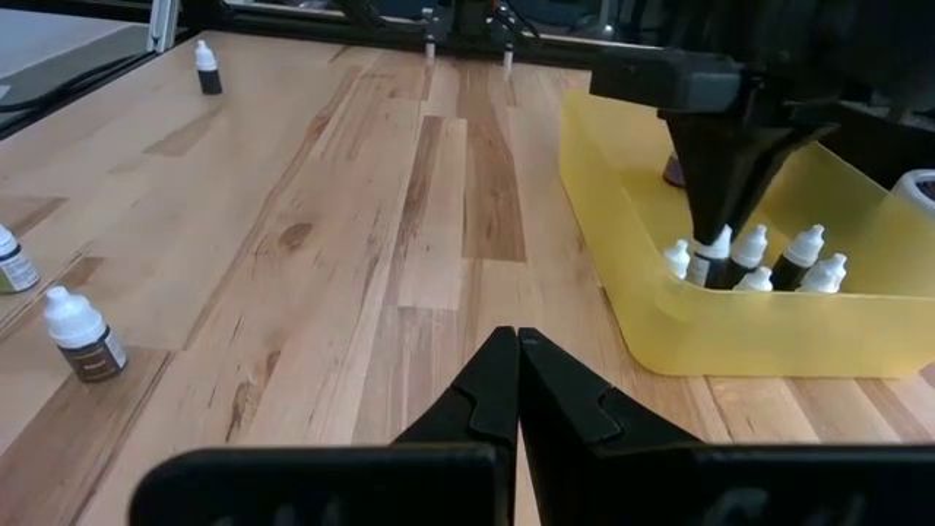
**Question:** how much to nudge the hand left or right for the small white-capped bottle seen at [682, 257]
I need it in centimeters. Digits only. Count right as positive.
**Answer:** 10.9

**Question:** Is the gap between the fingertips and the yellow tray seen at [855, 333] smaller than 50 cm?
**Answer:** yep

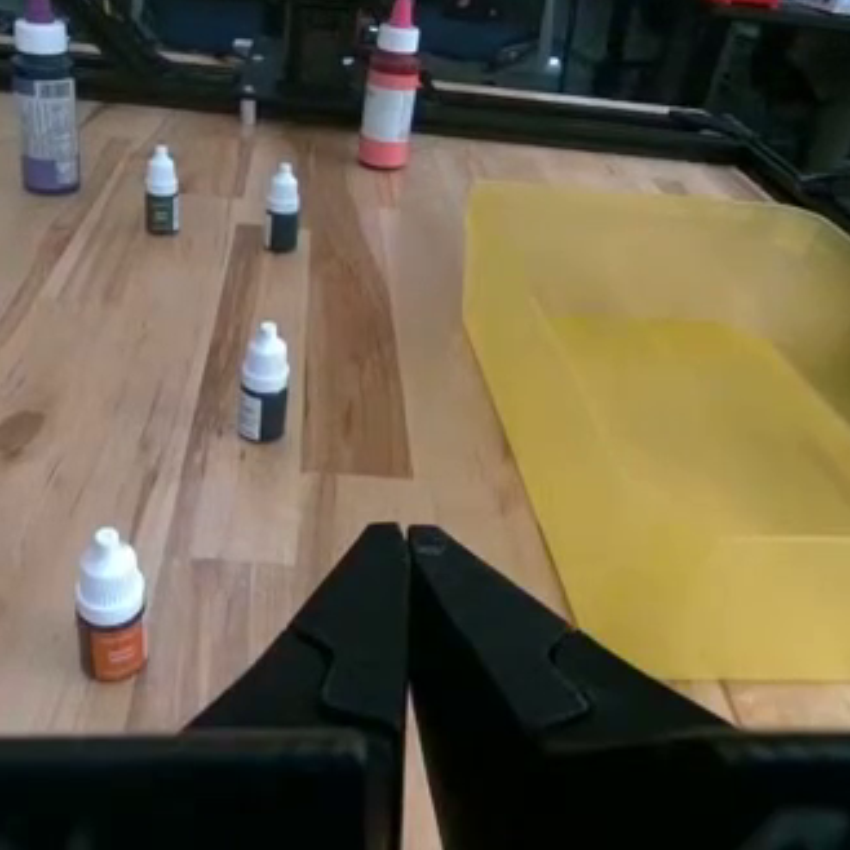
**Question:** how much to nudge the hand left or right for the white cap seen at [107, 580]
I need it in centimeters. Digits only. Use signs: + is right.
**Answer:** -6.7

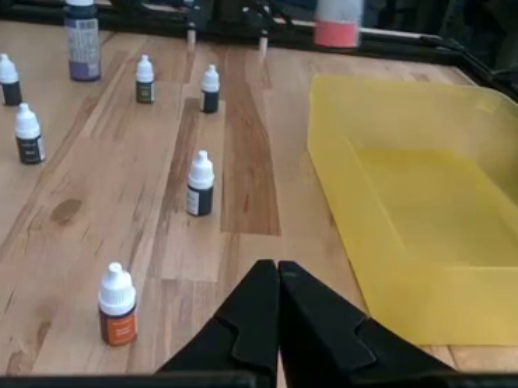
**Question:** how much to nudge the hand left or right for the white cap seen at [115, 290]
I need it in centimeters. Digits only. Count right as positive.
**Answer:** -6.7

